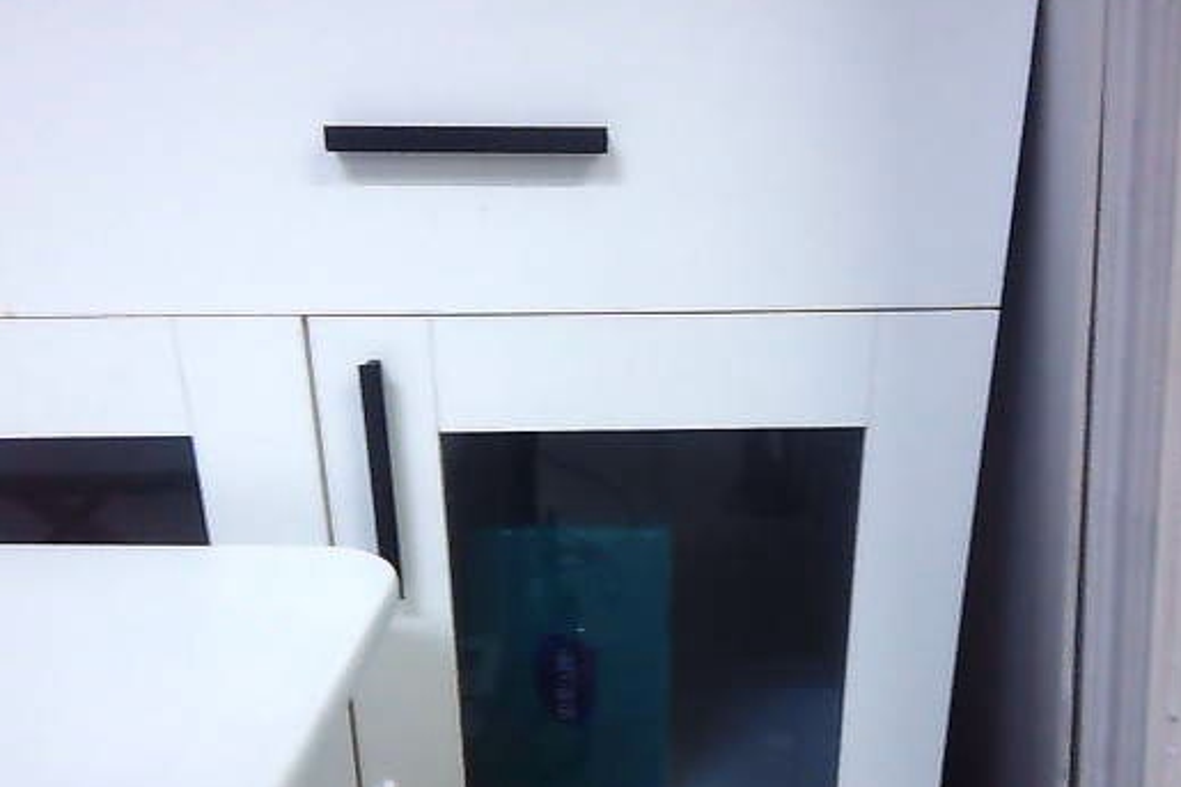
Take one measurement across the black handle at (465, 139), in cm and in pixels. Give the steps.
Physical span ≈ 14.8 cm
Edge pixels: (326, 138), (606, 141)
Apparent span = √((606 - 326)² + (141 - 138)²) = 280 px
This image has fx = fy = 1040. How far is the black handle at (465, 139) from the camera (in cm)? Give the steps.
Distance from the camera = focal length · physical span / apparent span = 1040 · 14.8 / 280 = 55.0 cm
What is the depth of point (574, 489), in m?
0.657
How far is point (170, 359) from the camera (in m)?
0.606
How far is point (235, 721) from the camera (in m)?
0.414
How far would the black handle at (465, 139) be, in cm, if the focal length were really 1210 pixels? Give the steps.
Distance from the camera = focal length · physical span / apparent span = 1210 · 14.8 / 280 = 64.0 cm
